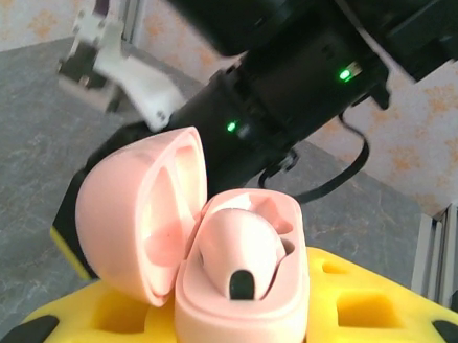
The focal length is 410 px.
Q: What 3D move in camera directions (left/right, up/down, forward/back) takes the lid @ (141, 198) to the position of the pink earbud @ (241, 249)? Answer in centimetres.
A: 1.4 right, 0.7 down, 0.1 back
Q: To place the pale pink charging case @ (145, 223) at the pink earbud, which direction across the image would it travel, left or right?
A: right
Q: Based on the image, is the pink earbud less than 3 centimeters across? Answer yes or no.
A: Yes
